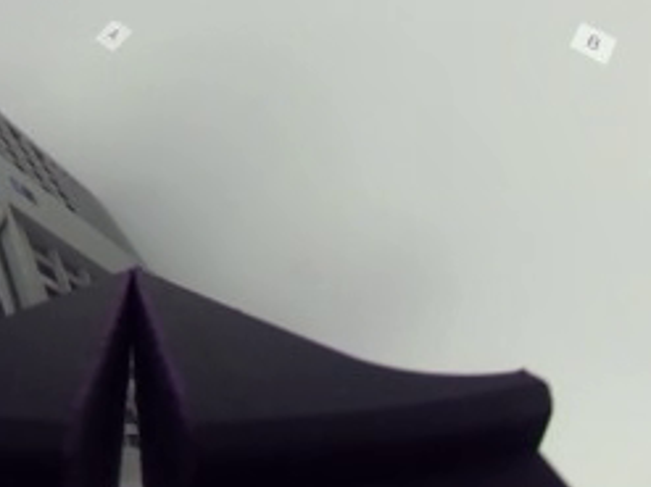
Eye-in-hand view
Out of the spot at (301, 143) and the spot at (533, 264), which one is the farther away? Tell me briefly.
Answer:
The spot at (301, 143) is further.
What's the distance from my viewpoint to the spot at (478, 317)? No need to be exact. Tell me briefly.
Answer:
It's about 20 centimeters away.
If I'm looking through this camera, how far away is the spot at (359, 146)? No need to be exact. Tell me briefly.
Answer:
Maybe 23 centimeters.
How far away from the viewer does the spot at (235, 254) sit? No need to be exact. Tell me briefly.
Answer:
It's about 23 centimeters away.
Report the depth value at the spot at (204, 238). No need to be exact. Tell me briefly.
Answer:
Approximately 23 centimeters.
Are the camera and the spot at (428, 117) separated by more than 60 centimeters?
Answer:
No
